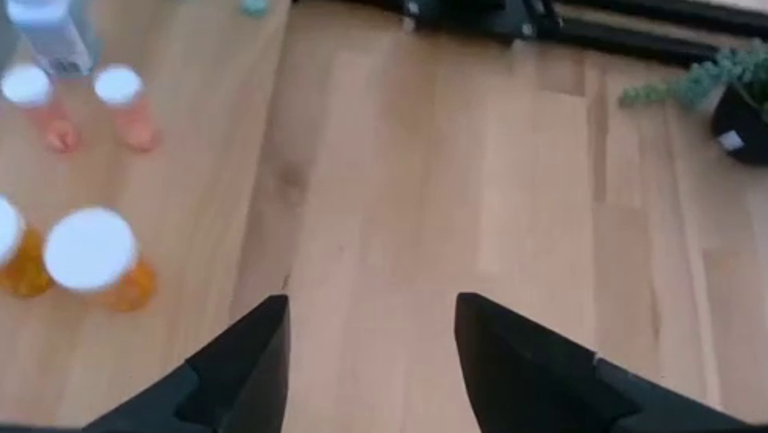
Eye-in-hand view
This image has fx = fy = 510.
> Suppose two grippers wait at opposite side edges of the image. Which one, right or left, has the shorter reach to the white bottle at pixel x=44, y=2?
left
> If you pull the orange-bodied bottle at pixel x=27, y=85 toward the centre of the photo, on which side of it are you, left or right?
right
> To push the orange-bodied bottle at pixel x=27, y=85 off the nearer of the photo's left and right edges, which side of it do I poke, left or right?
right
